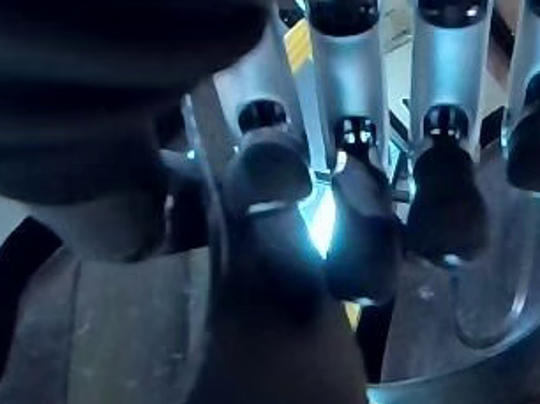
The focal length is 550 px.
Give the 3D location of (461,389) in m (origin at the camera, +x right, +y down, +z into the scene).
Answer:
(0.102, 0.100, 0.287)

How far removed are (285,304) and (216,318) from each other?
13 mm

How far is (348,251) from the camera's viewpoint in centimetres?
10.0

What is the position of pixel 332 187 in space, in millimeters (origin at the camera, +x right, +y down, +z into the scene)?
(14, -3, 124)

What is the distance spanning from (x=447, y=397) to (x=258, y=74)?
0.253 meters

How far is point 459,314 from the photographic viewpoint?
337mm

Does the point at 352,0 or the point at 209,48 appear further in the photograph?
the point at 352,0

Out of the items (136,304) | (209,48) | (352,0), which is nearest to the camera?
(209,48)

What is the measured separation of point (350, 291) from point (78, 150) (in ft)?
0.177

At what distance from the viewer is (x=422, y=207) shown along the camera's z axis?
0.380ft

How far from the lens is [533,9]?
0.112m

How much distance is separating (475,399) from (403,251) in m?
0.217

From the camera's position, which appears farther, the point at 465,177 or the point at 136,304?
the point at 136,304

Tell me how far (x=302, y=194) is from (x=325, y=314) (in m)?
0.060

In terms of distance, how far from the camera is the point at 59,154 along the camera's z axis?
72 mm

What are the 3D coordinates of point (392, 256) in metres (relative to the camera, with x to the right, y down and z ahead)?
(0.023, 0.010, 0.104)

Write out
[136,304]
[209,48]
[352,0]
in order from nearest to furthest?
1. [209,48]
2. [352,0]
3. [136,304]

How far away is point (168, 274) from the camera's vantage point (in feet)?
0.604

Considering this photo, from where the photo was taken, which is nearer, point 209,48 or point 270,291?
point 209,48

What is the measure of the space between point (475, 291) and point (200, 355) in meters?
0.249

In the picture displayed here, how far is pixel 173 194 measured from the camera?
123 mm

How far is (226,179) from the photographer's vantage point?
12.1 cm

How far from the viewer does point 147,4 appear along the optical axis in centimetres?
6.9
